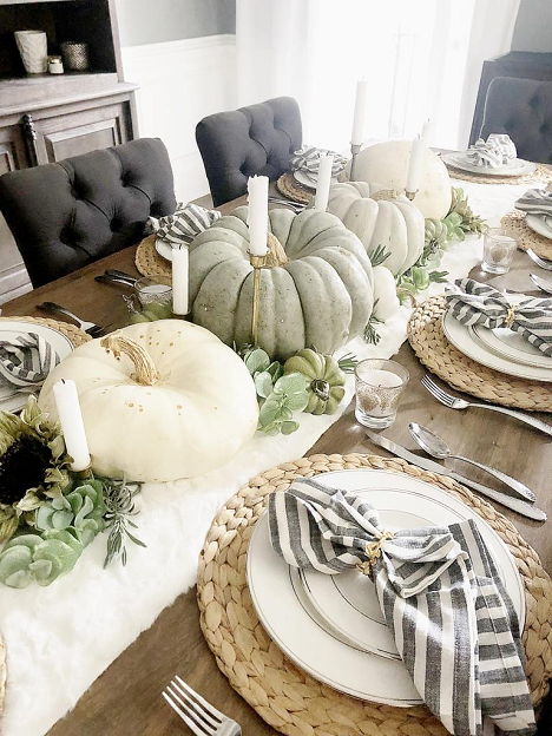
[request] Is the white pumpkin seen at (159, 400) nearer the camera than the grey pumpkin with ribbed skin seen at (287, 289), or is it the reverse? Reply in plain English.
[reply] The nearer to the camera, of the white pumpkin seen at (159, 400) and the grey pumpkin with ribbed skin seen at (287, 289), is the white pumpkin.
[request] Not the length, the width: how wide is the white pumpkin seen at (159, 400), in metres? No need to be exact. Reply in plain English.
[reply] The real-world width of the white pumpkin seen at (159, 400) is close to 0.28 metres.
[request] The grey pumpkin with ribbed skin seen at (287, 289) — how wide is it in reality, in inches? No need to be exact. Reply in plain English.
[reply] The width across the grey pumpkin with ribbed skin seen at (287, 289) works out to 11 inches.
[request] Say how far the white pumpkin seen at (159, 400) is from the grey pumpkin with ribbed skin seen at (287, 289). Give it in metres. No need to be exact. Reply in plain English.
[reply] The Euclidean distance from the white pumpkin seen at (159, 400) to the grey pumpkin with ribbed skin seen at (287, 289) measures 0.30 metres.
